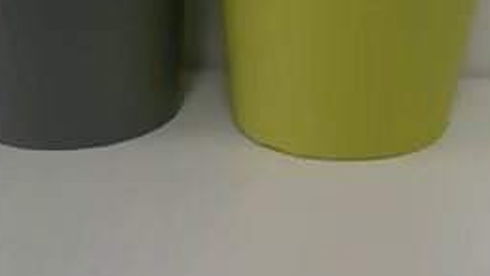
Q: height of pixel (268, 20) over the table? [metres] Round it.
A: Roughly 0.09 m
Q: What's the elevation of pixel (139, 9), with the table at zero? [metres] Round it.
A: Roughly 0.09 m
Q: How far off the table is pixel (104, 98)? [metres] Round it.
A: Roughly 0.03 m
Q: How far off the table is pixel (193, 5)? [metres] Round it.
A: Roughly 0.06 m
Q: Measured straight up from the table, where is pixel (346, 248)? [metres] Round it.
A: Roughly 0.00 m
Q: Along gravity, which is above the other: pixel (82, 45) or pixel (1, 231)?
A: Pixel (82, 45)
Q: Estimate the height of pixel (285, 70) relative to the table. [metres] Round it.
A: Roughly 0.06 m
